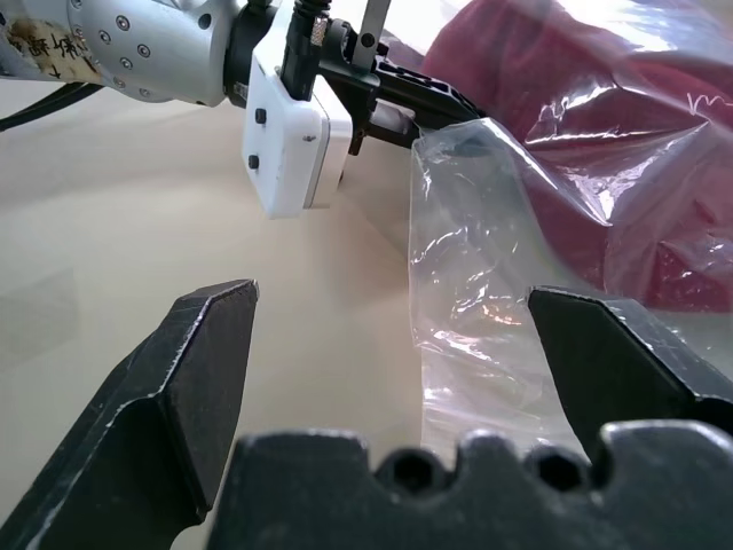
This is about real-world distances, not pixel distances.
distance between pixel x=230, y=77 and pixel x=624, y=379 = 7.6 in
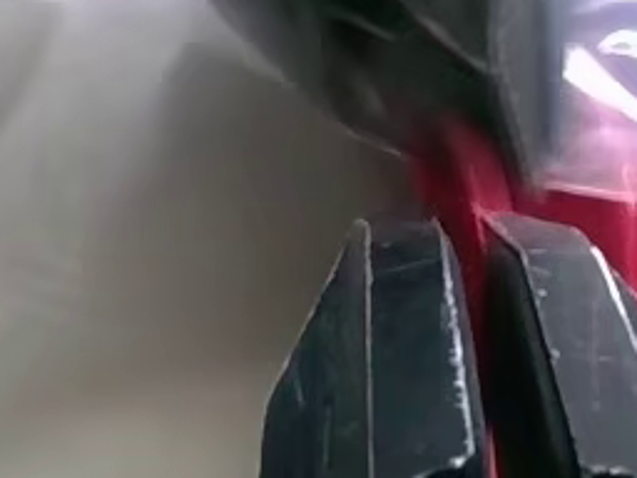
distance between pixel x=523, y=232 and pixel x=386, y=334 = 0.9 in
